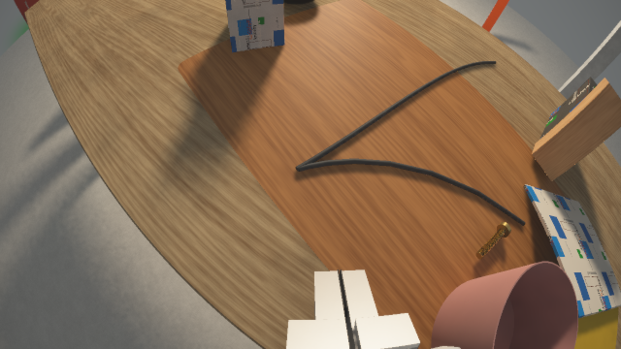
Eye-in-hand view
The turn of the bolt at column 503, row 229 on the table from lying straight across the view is 29°.
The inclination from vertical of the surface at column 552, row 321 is 2°.
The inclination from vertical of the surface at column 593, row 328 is 90°.
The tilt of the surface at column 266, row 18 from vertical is 14°.
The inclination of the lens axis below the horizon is 65°.
